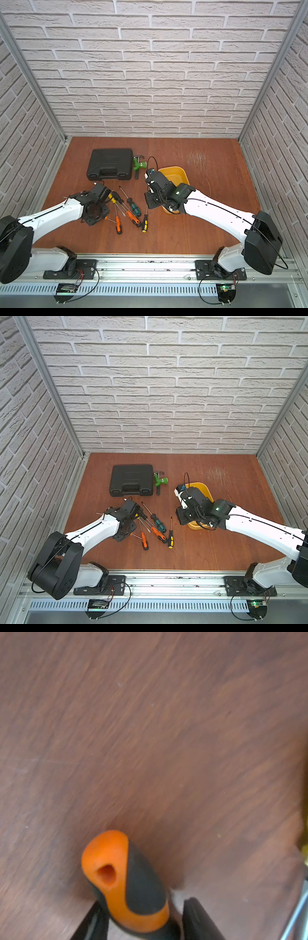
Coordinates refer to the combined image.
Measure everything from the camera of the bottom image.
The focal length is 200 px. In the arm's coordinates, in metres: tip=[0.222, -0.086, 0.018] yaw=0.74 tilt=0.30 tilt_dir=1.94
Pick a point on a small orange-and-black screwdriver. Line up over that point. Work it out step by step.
Small orange-and-black screwdriver: pixel (129, 887)
Where the gripper would land: (148, 904)
Gap right in the image ≈ -0.009 m
Gap up in the image ≈ 0.022 m
Image right, in the arm's axes = (cos(yaw), sin(yaw)) = (cos(0.74), sin(0.74)) = (0.738, 0.674)
Image up, in the arm's axes = (-sin(yaw), cos(yaw)) = (-0.674, 0.738)
Move = gap right × image right + gap up × image up = -0.009 × (0.738, 0.674) + 0.022 × (-0.674, 0.738) = (-0.021, 0.010) m
Goal = tip + move = (0.222, -0.086) + (-0.021, 0.010) = (0.201, -0.076) m
Distance to move = √((-0.021)² + 0.010²) = 0.023 m
Lined up before moving (within 0.02 m)? 0.023 ≥ 0.02, so no
